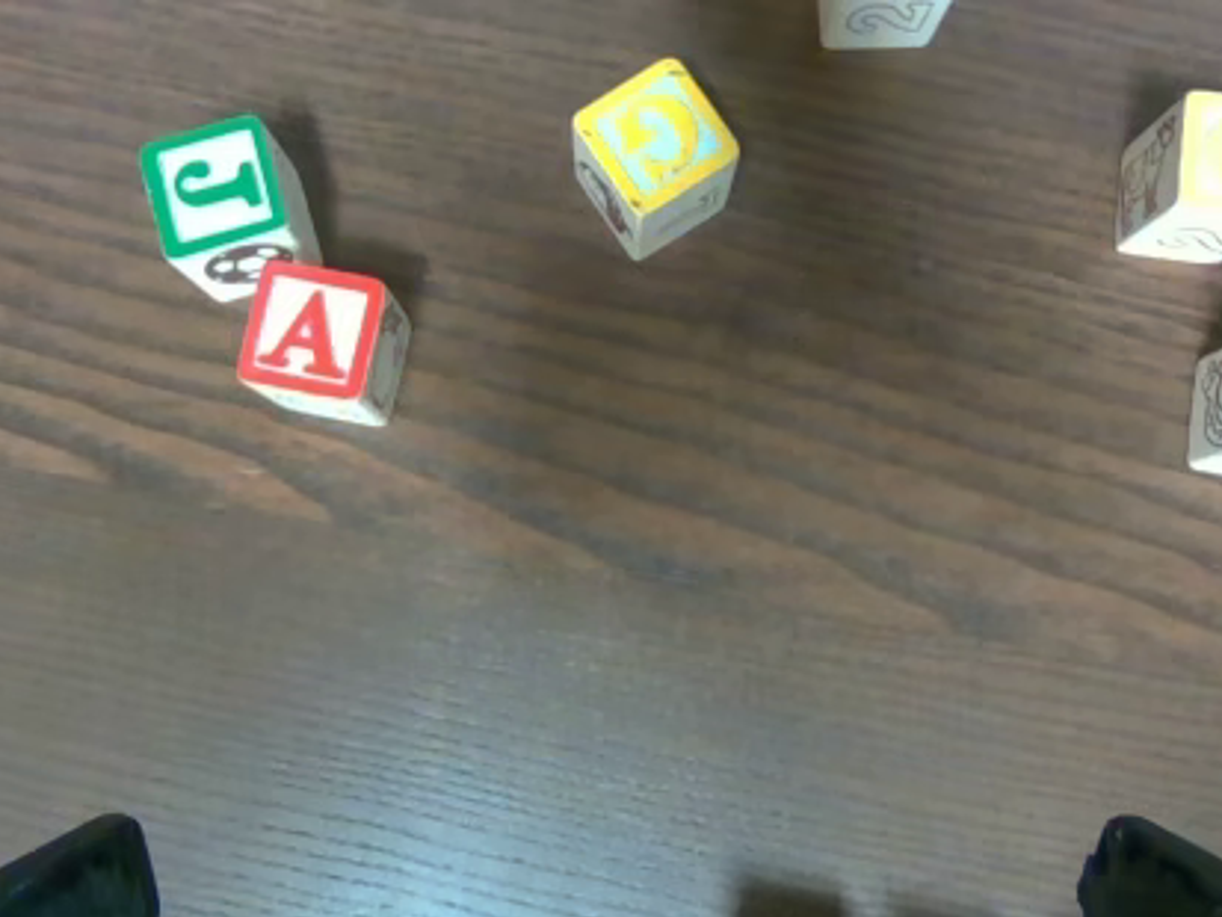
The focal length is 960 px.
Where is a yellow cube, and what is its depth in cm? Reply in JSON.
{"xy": [1217, 161], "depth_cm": 22.6}
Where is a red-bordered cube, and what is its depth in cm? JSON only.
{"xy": [329, 329], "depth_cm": 22.3}
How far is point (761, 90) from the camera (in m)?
0.260
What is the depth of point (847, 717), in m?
0.246
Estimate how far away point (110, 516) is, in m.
0.250
